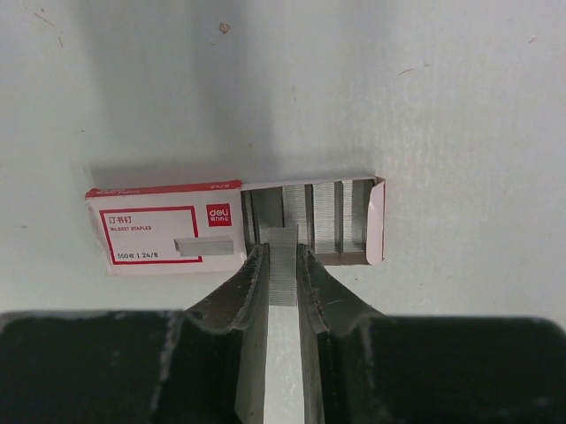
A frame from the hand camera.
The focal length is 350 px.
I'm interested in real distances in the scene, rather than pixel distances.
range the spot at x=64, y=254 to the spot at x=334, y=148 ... 14 cm
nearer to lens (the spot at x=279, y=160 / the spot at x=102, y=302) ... the spot at x=279, y=160
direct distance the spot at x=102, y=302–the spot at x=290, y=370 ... 11 cm
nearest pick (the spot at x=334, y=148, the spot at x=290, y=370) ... the spot at x=334, y=148
